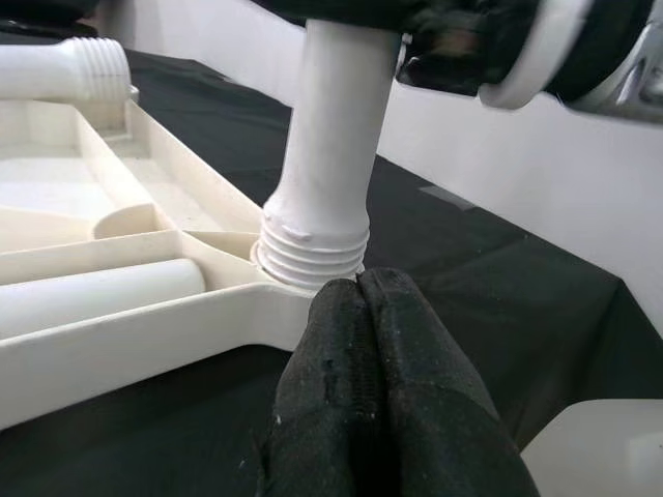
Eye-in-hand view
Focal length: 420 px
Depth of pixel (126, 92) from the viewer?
42.9 cm.

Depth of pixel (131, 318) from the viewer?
18.7 cm.

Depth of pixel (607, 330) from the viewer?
39.5 cm.

